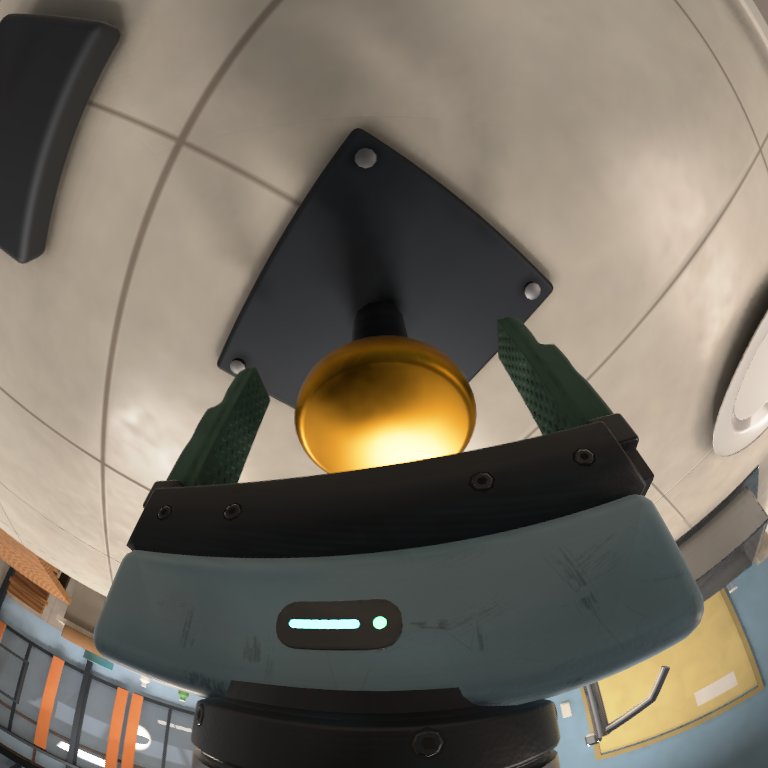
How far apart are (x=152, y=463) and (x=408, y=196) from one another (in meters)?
0.29

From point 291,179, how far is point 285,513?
0.15 m

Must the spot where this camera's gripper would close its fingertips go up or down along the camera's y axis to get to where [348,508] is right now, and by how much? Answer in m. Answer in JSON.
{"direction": "down", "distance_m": 0.033}

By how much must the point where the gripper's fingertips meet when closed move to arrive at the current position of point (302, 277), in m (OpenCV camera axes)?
(-0.038, -0.045, 0.015)

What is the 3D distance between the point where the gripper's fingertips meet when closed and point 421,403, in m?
0.05

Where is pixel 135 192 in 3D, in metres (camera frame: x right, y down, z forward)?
(-0.141, -0.109, 0.136)

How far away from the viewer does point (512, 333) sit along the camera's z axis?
12.8 centimetres

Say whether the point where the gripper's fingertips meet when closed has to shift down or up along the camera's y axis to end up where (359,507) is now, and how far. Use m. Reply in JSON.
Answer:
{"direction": "down", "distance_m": 0.033}

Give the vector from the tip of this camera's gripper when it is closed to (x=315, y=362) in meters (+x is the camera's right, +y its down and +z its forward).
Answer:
(-0.036, -0.002, 0.043)

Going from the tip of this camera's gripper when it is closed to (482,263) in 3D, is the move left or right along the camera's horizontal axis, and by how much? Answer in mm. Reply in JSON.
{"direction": "right", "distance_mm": 55}

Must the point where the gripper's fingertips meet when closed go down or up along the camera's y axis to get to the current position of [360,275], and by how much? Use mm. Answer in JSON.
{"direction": "up", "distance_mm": 45}

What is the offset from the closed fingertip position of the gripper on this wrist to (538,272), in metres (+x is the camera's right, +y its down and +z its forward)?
(0.090, -0.052, 0.018)

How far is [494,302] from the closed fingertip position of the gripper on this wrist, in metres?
0.08

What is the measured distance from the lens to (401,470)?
2.56 inches

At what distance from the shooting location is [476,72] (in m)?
0.12

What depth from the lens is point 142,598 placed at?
4.5 cm

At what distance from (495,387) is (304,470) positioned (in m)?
0.16

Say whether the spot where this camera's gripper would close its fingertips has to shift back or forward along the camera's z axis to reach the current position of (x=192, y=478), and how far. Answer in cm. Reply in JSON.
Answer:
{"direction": "back", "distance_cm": 5.8}

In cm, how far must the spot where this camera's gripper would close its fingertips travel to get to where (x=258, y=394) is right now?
5.6

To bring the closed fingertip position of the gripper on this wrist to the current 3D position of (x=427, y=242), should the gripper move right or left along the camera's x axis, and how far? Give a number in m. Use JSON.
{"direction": "right", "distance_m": 0.025}
